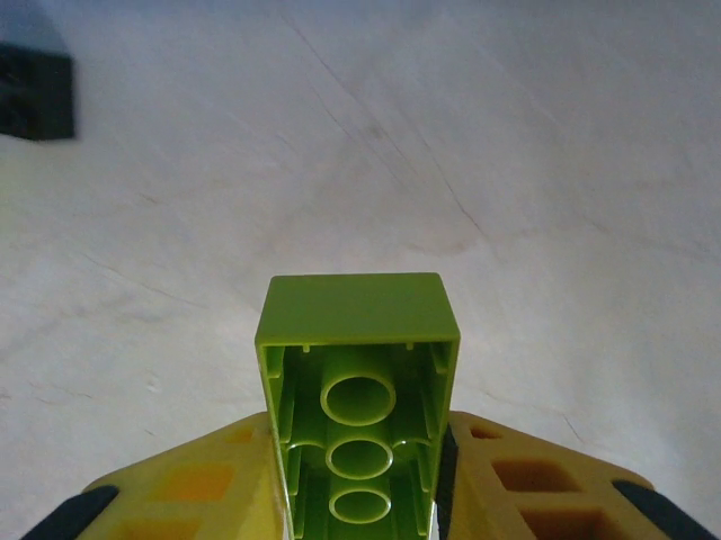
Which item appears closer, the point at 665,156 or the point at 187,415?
the point at 665,156

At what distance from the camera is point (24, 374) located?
0.23 metres

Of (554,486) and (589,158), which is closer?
(554,486)

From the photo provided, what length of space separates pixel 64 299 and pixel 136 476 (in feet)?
0.58

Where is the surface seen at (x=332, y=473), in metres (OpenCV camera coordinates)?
(-0.005, 0.043, 0.094)

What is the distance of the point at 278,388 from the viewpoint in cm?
8.0

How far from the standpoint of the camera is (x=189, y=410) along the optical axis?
0.22m

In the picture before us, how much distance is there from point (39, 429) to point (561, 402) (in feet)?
0.87

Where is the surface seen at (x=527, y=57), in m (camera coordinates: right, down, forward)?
(0.057, -0.071, 0.146)

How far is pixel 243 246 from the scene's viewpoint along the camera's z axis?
0.18 metres

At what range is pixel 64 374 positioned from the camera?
222 mm

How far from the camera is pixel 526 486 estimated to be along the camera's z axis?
0.234 ft

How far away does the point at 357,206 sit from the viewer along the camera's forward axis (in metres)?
0.17

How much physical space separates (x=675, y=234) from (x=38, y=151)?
251 mm

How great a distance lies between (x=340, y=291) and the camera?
0.08m

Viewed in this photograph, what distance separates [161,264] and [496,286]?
0.14 meters

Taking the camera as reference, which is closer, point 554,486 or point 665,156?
point 554,486
